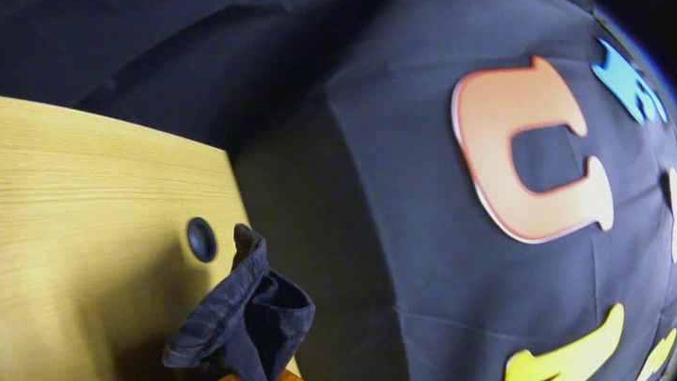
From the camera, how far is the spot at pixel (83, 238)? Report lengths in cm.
15

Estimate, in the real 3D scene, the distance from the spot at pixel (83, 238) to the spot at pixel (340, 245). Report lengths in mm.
297

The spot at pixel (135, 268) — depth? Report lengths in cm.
19

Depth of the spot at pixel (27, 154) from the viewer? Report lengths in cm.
12

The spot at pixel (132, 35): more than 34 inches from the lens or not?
No.

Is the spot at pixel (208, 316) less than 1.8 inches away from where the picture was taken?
No.

